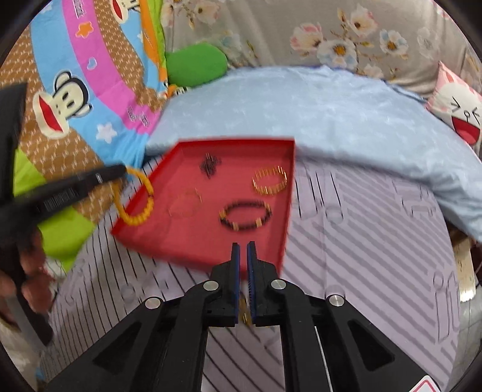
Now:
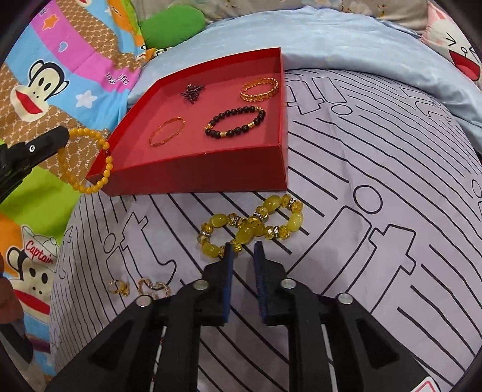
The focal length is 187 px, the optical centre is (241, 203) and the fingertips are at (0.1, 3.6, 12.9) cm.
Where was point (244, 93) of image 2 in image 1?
[256, 183]
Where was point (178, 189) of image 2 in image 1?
[195, 267]
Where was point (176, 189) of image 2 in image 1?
[193, 266]
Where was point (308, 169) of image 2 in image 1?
[296, 270]
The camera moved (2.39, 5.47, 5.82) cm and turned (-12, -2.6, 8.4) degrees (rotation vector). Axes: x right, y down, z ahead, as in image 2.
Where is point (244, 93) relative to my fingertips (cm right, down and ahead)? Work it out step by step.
In image 1: (256, 183)
Lens distortion: too large to triangulate
Depth ≈ 24.0 cm
Right of the camera ≈ 0.4 cm
Down from the camera ≈ -16.0 cm
Offset = (right, down, depth) - fingertips = (0.4, -16.0, 24.0) - (0.1, 3.6, 12.9) = (0.3, -19.6, 11.1) cm
Between the fingers? no
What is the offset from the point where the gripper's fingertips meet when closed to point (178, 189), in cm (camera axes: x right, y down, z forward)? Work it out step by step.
In image 1: (195, 267)
Lens distortion: too large to triangulate
Depth ≈ 17.0 cm
Right of the camera ≈ -6.0 cm
Down from the camera ≈ -1.3 cm
Offset = (right, down, depth) - fingertips = (-6.0, -1.3, 17.0) - (0.1, 3.6, 12.9) = (-6.1, -4.9, 4.1) cm
Between the fingers? no
